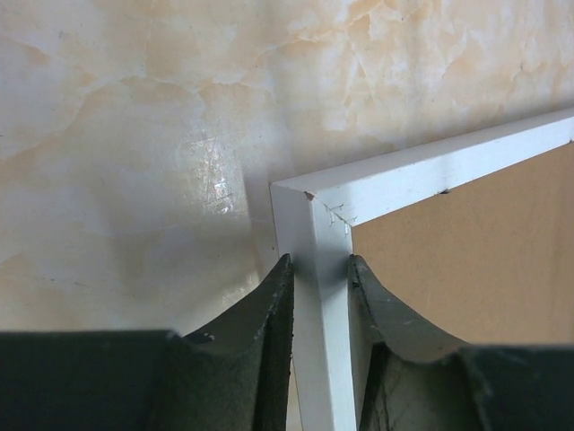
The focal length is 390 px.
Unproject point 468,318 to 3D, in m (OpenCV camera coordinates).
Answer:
(0.110, 0.062, 0.226)

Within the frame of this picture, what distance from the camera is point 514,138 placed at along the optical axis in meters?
0.201

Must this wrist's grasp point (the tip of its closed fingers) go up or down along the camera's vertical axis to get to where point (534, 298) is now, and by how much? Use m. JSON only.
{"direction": "down", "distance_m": 0.044}

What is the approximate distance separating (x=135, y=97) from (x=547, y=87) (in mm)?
282

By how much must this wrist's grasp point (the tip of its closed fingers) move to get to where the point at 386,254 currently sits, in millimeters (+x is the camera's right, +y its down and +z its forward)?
(30, -2, 19)

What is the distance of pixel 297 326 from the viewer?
156mm

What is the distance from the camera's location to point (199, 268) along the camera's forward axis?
0.137m

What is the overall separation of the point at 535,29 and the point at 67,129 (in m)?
0.275

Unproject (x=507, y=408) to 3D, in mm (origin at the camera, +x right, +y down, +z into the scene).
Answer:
(19, 17, 32)

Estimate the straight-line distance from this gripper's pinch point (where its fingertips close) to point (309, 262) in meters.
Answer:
0.011

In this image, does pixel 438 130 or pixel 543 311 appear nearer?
pixel 438 130

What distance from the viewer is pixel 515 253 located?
24.5cm

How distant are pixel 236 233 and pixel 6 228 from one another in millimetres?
66

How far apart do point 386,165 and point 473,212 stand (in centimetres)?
7.9

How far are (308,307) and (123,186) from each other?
77mm

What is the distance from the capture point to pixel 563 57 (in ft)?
0.886

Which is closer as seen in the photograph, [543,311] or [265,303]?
[265,303]

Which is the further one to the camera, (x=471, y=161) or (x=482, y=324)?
(x=482, y=324)

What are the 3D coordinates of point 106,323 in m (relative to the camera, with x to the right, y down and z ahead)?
(-0.055, 0.033, 0.124)

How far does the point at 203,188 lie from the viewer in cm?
13.3

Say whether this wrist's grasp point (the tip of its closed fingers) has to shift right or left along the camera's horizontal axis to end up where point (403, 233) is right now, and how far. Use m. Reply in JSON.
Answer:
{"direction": "right", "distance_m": 0.039}

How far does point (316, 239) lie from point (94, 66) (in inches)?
3.25

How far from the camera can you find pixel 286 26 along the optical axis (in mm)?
138

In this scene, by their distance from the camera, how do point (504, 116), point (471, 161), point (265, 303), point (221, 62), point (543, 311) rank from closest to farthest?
point (265, 303), point (221, 62), point (471, 161), point (504, 116), point (543, 311)

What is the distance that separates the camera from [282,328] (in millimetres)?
100

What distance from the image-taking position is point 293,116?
147mm

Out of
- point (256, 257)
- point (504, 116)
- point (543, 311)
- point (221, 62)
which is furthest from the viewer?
point (543, 311)
